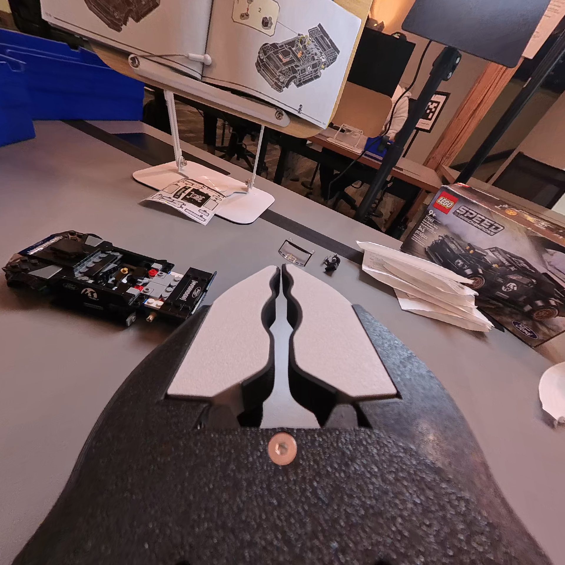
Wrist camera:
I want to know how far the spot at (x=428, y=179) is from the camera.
145.9cm.

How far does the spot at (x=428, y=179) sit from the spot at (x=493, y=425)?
159.7cm.

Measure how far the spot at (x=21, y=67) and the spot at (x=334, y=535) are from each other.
62.3cm.

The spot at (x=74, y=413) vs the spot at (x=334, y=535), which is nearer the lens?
The spot at (x=334, y=535).

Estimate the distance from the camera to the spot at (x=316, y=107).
32.9cm.

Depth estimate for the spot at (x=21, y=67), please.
35.3cm.

